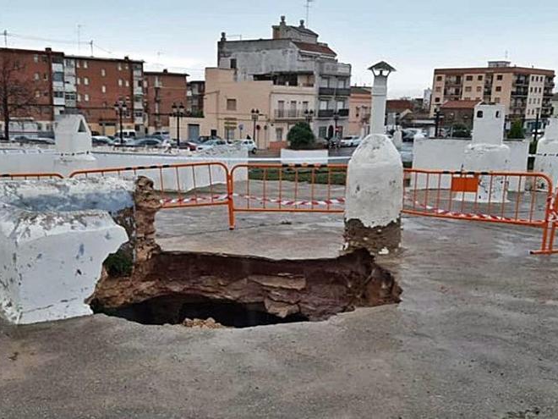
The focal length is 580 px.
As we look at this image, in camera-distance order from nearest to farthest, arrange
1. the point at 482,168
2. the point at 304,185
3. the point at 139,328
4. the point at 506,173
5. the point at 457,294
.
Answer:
the point at 139,328 → the point at 457,294 → the point at 506,173 → the point at 482,168 → the point at 304,185

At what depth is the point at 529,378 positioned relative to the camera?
182 inches

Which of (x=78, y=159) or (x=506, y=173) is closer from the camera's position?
(x=506, y=173)

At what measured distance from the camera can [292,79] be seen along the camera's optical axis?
5325cm

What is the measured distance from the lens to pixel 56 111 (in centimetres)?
5502

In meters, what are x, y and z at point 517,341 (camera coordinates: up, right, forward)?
(-1.21, 2.19, 5.38)

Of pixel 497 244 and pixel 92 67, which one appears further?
pixel 92 67

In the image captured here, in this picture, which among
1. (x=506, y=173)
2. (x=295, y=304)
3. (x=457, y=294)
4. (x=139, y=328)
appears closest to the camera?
(x=139, y=328)

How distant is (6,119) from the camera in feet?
94.4

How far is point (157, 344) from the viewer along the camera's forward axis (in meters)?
5.07

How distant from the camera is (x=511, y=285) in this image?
708cm

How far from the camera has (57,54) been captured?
56.0m

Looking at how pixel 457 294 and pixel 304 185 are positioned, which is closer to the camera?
pixel 457 294

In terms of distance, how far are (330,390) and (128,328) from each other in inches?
82.9

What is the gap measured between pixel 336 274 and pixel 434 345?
345cm

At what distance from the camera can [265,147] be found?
4986cm

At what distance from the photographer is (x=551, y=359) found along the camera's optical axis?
502cm

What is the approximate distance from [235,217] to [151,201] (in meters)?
3.90

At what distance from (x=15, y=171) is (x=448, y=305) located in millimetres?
14110

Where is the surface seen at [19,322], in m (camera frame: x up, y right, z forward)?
(-1.06, -2.46, 5.38)

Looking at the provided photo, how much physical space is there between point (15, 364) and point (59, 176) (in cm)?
665

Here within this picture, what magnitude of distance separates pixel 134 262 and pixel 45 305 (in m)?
2.27

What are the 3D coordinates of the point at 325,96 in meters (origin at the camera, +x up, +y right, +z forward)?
(10.74, 4.35, 54.88)
